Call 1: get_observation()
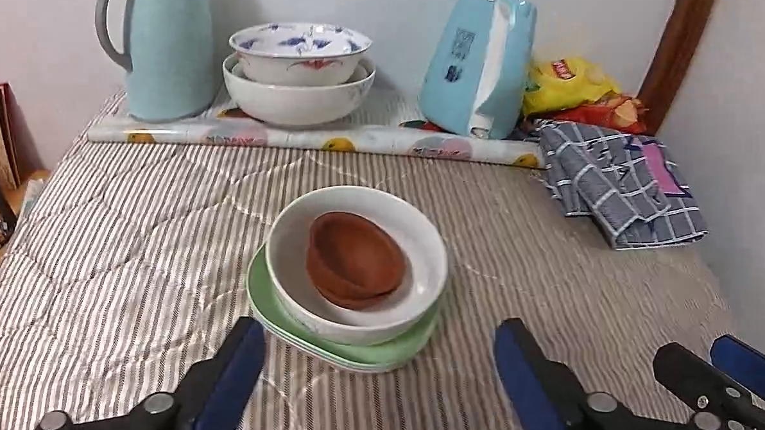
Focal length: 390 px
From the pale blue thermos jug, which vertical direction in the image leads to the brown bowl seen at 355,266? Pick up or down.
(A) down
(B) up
(A)
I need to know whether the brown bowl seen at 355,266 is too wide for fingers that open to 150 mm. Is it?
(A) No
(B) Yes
(A)
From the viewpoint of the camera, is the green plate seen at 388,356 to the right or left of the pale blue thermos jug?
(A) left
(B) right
(B)
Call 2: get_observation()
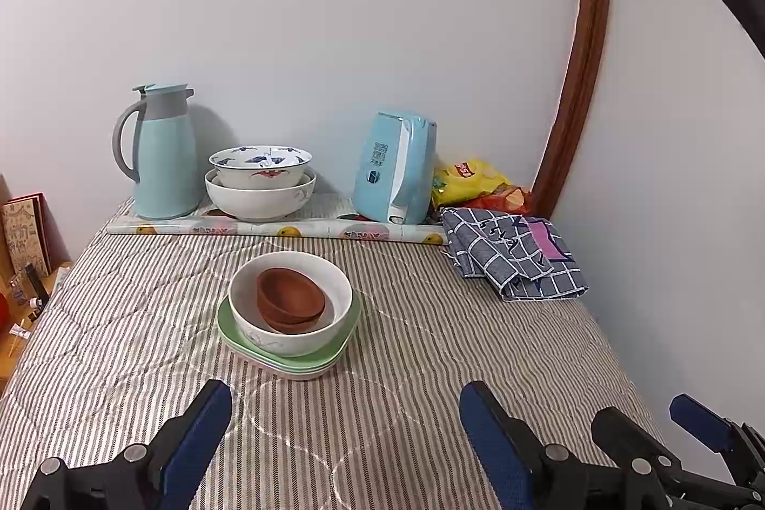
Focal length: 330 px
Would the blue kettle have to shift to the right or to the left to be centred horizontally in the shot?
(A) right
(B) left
(A)
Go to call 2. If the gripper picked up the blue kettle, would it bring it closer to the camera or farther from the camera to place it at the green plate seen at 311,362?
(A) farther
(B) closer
(B)
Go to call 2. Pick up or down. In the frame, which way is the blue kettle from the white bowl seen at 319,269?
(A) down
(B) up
(B)
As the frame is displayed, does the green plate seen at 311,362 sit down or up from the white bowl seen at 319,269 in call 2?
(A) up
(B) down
(B)
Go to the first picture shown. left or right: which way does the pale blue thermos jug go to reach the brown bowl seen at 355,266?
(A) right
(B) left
(A)
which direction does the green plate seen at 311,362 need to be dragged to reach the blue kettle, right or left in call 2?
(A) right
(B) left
(B)
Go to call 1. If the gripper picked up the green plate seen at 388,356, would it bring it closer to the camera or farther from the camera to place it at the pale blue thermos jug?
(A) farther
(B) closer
(A)
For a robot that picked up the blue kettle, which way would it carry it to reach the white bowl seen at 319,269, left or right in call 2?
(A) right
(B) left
(A)
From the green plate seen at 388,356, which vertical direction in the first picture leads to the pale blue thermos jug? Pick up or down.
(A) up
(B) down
(A)
